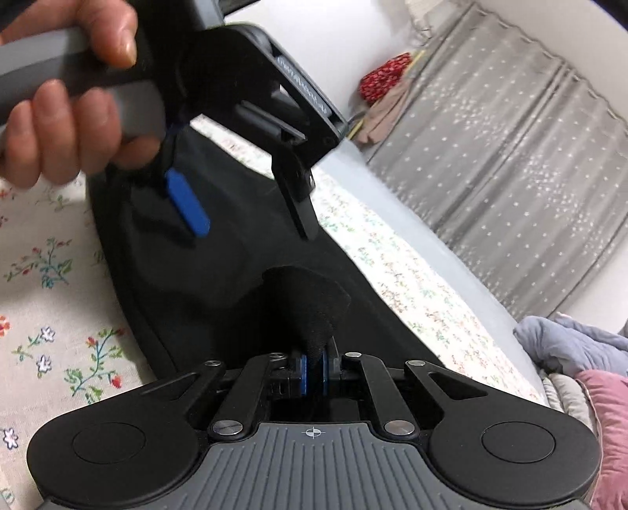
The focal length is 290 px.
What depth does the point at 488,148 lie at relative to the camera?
187.6 cm

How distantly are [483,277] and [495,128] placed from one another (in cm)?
123.4

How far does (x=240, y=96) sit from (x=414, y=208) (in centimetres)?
234.0

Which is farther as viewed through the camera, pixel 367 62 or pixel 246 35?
pixel 367 62

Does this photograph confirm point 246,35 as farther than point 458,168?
No

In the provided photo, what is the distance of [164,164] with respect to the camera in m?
0.15

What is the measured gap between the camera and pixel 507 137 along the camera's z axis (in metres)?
1.78

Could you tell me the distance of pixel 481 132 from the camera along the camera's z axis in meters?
1.88

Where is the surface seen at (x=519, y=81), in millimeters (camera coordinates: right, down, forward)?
(1705, -1635, 1605)

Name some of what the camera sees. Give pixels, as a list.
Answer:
- black pants (236, 283)
- floral bedsheet (51, 314)

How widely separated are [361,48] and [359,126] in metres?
0.69

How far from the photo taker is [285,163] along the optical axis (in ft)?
0.45

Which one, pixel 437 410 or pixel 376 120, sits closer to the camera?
pixel 437 410

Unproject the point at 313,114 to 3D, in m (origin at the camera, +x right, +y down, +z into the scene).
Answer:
(-0.001, -0.068, 0.111)

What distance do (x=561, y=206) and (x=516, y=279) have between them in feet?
2.40

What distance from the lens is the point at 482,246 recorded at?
204.7cm

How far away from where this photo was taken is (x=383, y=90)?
203.8 cm

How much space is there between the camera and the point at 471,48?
5.654 ft
